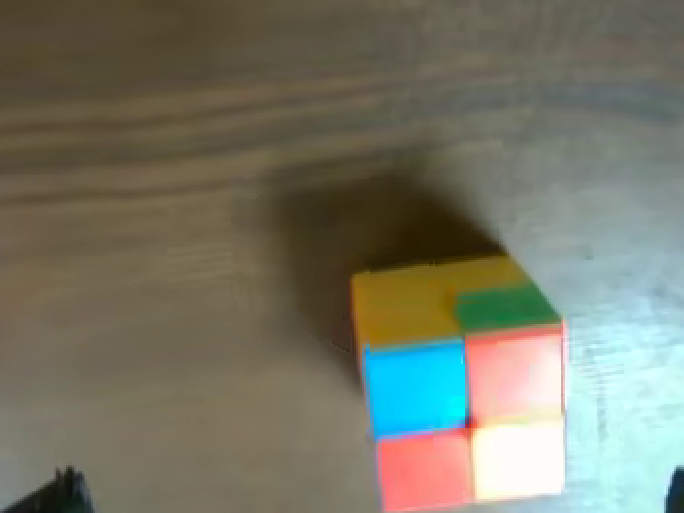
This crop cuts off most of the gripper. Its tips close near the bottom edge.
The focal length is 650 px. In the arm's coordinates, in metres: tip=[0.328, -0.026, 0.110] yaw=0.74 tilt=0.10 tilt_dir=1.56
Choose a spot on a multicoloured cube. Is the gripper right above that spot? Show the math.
Multicoloured cube: pixel (460, 327)
Spot straight below the gripper: (340, 261)
Offset right in the picture ~ 0.029 m
Offset up in the picture ~ -0.004 m
Picture right, in the arm's axes = (cos(yaw), sin(yaw)) = (cos(0.74), sin(0.74)) = (0.738, 0.674)
Picture up, in the arm's axes = (-sin(yaw), cos(yaw)) = (-0.674, 0.738)
Move = offset right * picture right + offset up * picture up = 0.029 * (0.738, 0.674) + (-0.004) * (-0.674, 0.738) = (0.024, 0.017) m
Target = tip + move = (0.328, -0.026) + (0.024, 0.017) = (0.352, -0.009) m
Length of the move = sqrt(0.024**2 + 0.017**2) = 0.029 m
Lined up (within 0.02 m)? 0.029 >= 0.02, so no
